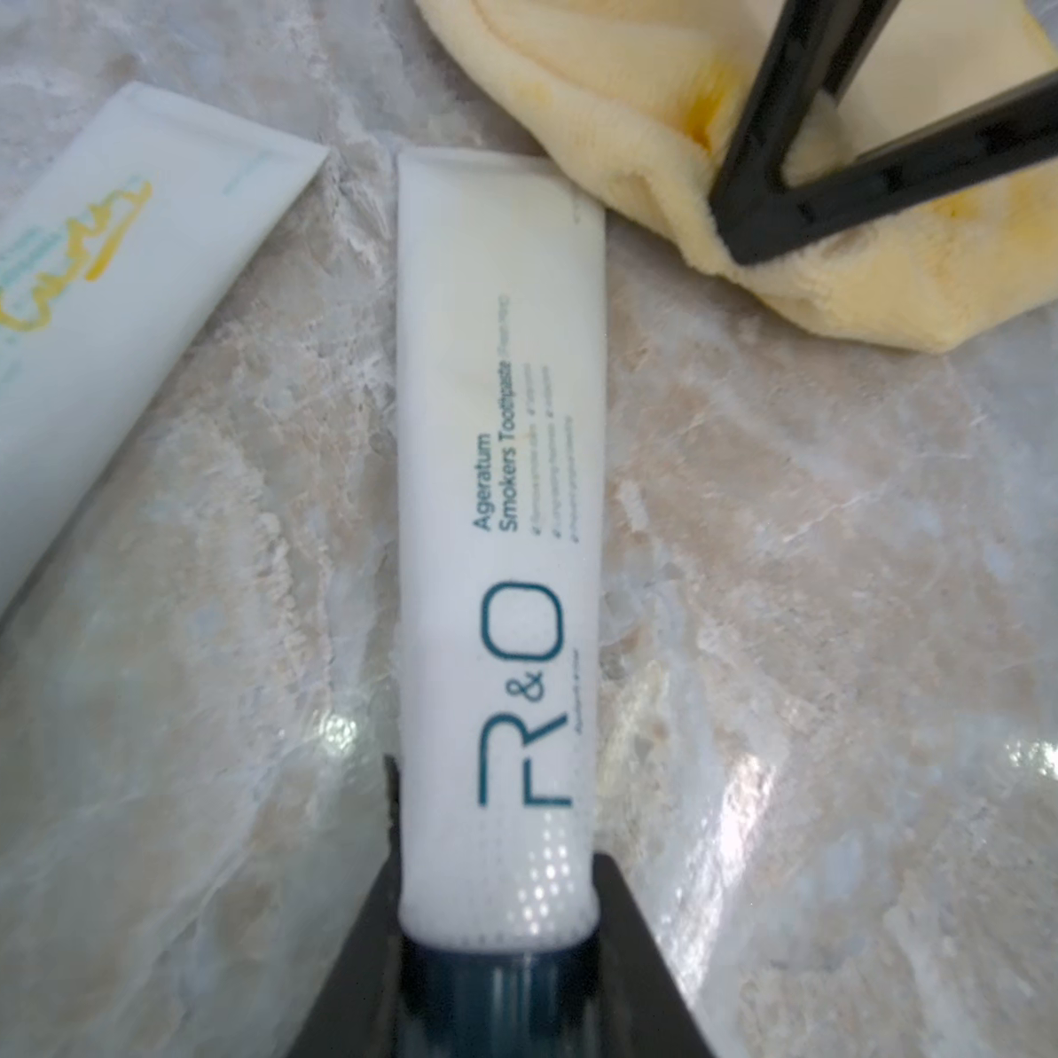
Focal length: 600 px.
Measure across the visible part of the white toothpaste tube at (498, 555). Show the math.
Actual size ≈ 14.6 cm
Edge pixels: (495, 953), (503, 155)
Size in pixels = √((503 − 495)² + (953 − 155)²) = 798 px
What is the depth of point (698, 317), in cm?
13.9
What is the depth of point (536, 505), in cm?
10.1
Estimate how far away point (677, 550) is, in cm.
12.2
